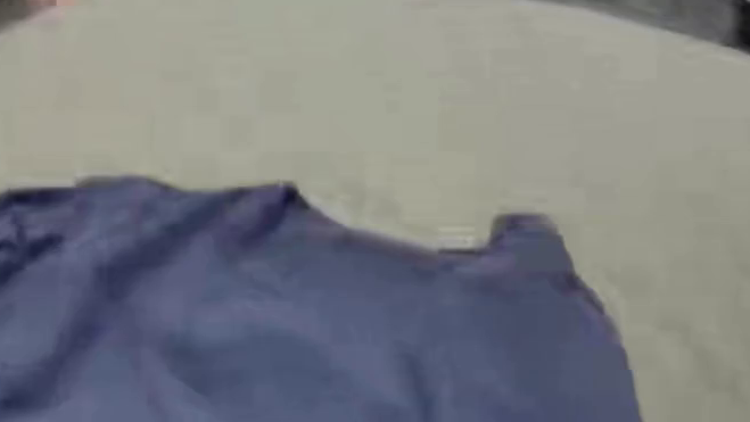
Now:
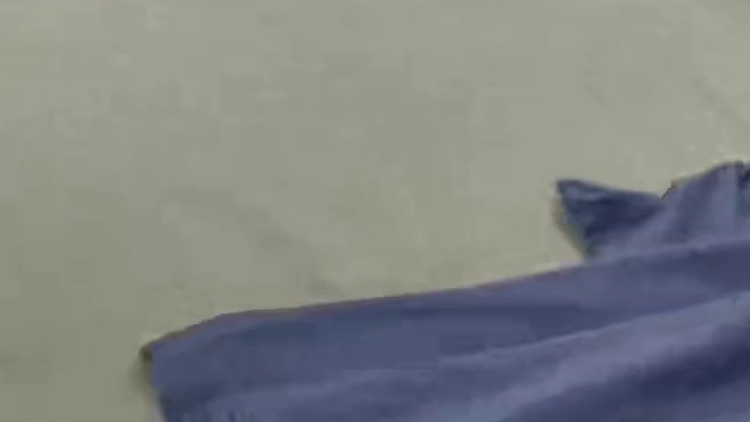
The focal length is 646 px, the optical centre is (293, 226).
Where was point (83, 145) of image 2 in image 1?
[486, 181]
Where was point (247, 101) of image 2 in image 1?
[620, 176]
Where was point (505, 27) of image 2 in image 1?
out of view
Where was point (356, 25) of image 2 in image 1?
[688, 117]
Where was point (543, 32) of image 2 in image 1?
out of view
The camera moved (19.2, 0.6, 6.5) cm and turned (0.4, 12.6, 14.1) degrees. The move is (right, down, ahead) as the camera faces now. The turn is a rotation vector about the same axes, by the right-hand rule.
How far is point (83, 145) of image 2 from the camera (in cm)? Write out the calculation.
In image 1: (486, 181)
Lens distortion: too large to triangulate
Depth by eye: about 47.8 cm
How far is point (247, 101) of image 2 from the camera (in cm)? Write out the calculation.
In image 1: (620, 176)
Lens distortion: too large to triangulate
Depth by eye: about 52.6 cm
